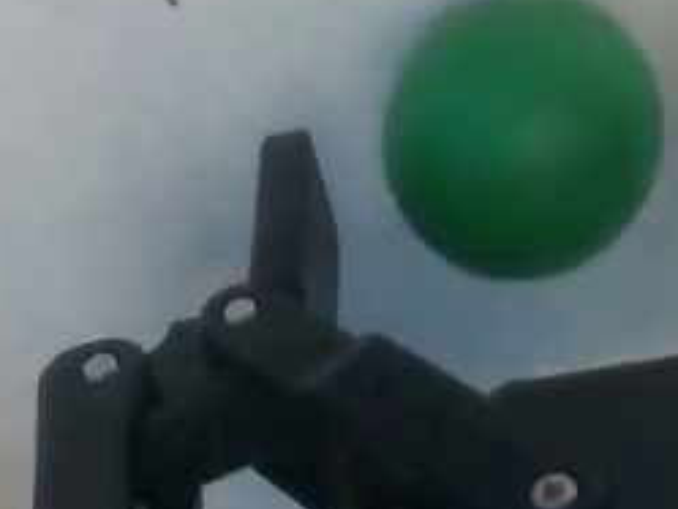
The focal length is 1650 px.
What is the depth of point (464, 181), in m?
0.237
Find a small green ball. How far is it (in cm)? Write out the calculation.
Position in the image: (526, 129)
Endpoints: (430, 247), (612, 20)
Apparent size = sqrt((612 - 430)**2 + (247 - 20)**2) = 291 px
True size ~ 4.3 cm
Distance = focal length * true size / apparent size = 1650 * 4.3 / 291 = 24.4 cm
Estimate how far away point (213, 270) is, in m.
0.296
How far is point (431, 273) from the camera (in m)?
0.299
